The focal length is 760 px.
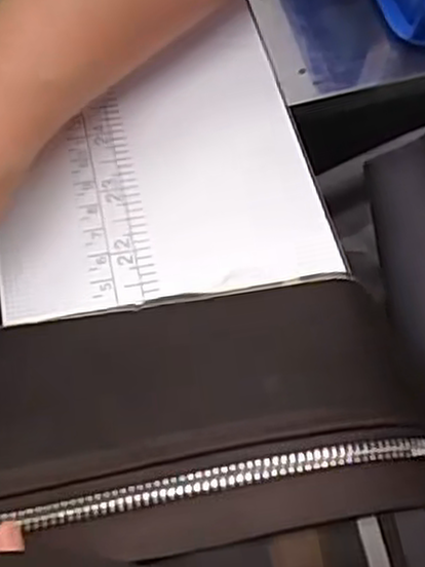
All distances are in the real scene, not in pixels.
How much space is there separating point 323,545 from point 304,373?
48mm

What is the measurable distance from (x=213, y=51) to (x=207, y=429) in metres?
0.156

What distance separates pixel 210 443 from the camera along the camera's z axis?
236 millimetres

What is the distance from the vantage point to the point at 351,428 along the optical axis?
24.2 centimetres

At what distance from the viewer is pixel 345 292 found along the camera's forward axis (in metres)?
0.267

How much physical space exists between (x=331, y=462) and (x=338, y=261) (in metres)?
0.069

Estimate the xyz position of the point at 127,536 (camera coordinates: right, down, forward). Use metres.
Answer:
(-0.024, 0.068, 0.227)

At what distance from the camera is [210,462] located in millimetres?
235

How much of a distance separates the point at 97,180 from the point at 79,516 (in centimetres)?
11.3

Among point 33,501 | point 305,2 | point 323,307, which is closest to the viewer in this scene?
point 33,501

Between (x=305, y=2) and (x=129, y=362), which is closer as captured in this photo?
(x=129, y=362)

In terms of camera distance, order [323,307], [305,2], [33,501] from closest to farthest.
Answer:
[33,501]
[323,307]
[305,2]

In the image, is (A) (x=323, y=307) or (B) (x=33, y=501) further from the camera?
(A) (x=323, y=307)

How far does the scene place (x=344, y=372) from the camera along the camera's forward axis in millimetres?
255

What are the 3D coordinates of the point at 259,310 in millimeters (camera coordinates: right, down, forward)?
(15, 8, 257)

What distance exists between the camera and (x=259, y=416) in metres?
0.239

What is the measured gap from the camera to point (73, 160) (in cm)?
28.1

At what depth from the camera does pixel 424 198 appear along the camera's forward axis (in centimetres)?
33.0

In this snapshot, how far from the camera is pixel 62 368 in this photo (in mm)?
241

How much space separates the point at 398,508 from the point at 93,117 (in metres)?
0.169

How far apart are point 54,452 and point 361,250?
268 mm

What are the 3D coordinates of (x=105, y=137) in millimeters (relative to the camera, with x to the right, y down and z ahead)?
(-41, -56, 287)
